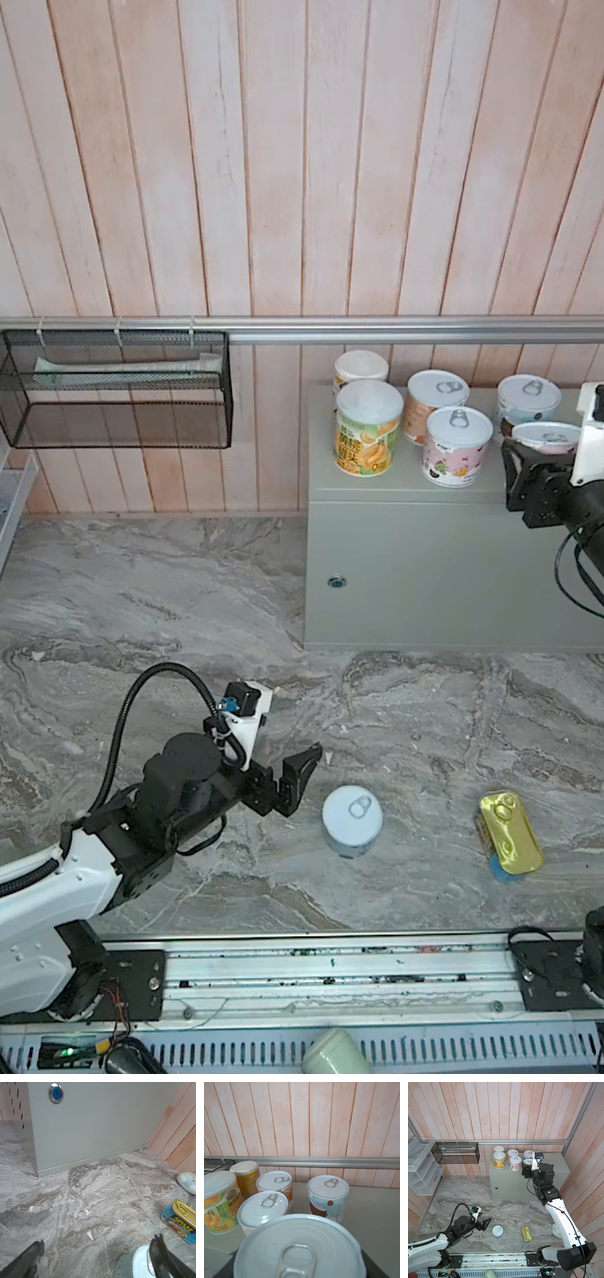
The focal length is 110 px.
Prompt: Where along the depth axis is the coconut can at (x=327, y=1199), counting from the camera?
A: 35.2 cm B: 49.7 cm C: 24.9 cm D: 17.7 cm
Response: D

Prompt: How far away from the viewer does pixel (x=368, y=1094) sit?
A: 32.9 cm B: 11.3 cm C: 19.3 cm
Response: A

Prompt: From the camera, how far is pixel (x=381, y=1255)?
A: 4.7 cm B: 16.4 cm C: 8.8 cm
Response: B

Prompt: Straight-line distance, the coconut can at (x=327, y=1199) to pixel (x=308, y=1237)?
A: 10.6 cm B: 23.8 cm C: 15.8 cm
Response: A

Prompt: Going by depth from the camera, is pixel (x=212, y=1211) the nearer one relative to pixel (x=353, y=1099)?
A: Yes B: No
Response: A

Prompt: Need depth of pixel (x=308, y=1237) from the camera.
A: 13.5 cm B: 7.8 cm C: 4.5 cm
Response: B

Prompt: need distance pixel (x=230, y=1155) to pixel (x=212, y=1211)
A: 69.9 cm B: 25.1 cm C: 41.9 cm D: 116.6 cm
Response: C

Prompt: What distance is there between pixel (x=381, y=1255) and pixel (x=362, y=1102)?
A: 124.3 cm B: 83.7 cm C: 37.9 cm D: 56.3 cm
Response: C

